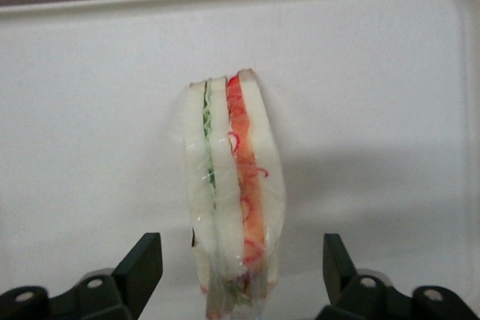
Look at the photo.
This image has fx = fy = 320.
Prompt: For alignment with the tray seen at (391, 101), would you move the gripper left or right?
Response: right

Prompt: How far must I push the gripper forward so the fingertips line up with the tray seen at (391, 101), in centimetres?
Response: 8.6 cm

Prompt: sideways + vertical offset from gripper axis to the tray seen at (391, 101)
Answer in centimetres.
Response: 10.3 cm to the right, 6.6 cm up

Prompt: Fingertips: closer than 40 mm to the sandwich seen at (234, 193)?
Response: yes

